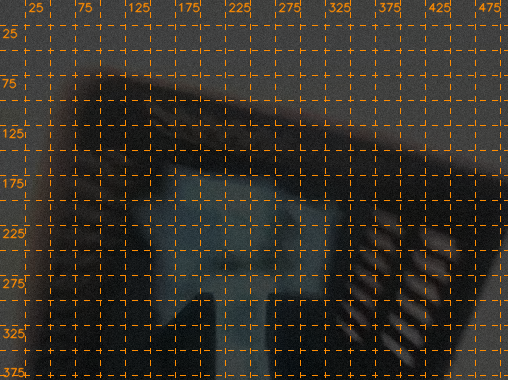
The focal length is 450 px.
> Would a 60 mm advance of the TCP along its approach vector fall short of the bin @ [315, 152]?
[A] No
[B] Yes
A
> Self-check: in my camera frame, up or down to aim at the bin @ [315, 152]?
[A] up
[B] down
A
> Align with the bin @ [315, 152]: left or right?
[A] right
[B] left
A
